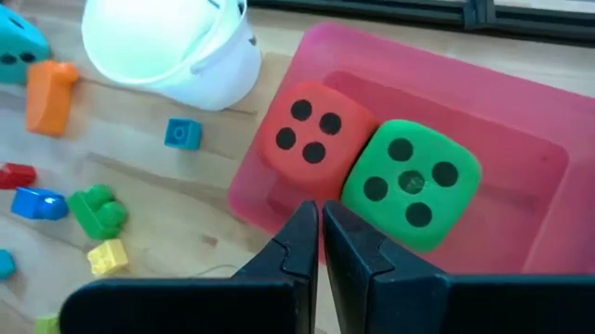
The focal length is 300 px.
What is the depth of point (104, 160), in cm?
38.9
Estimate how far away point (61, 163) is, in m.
0.41
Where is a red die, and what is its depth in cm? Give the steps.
Location: (311, 130)
Endpoints: (288, 180), (337, 92)
Size in the image = √((337 − 288)² + (180 − 92)²) = 101 px
Actual size ≈ 7.8 cm
Distance from the camera = focal length × actual size / size in the image = 300 × 7.8 / 101 = 23.2 cm
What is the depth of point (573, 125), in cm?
25.1
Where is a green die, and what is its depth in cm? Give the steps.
Location: (408, 181)
Endpoints: (363, 150), (460, 214)
Size in the image = √((460 − 363)² + (214 − 150)²) = 116 px
Actual size ≈ 7.7 cm
Distance from the camera = focal length × actual size / size in the image = 300 × 7.7 / 116 = 19.9 cm
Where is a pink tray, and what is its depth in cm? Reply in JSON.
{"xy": [521, 121], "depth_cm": 26.3}
